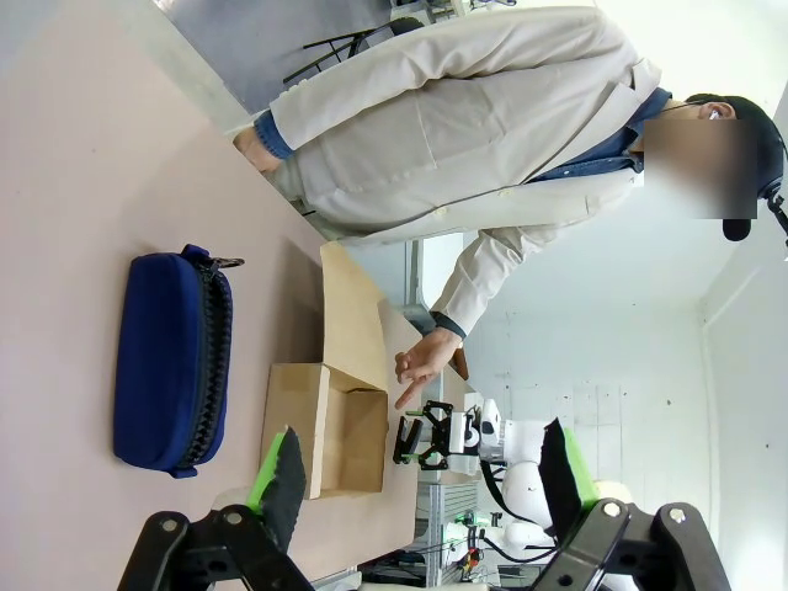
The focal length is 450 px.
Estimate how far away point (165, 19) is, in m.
1.294
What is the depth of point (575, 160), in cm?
66.3
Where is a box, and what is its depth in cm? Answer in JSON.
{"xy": [340, 437], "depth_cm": 77.9}
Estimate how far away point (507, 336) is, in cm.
345.2
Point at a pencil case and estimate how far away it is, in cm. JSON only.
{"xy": [176, 325], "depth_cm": 36.7}
